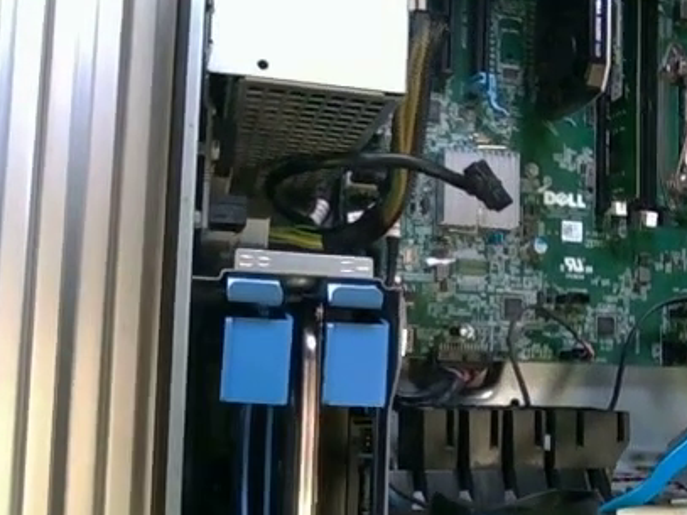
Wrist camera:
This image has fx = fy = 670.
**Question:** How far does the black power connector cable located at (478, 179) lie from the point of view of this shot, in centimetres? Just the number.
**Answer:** 28.3

